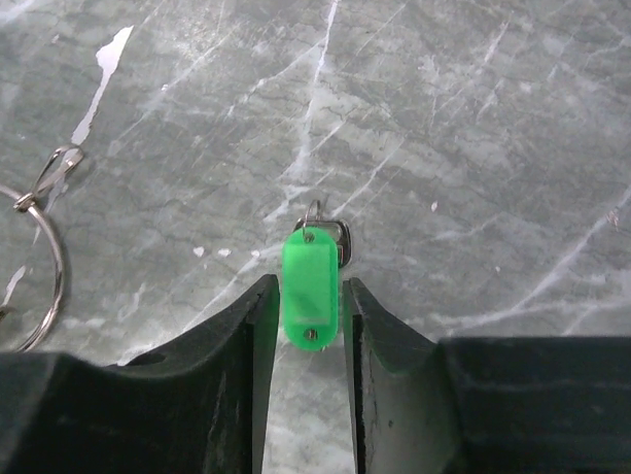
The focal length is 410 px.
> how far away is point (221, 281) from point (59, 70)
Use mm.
115 millimetres.
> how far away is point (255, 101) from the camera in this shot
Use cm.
16.5 centimetres.
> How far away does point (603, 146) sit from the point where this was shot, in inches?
5.9 inches.
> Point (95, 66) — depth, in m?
0.173 metres.
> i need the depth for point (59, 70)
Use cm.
17.5 centimetres.
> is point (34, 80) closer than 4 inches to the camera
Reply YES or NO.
NO.
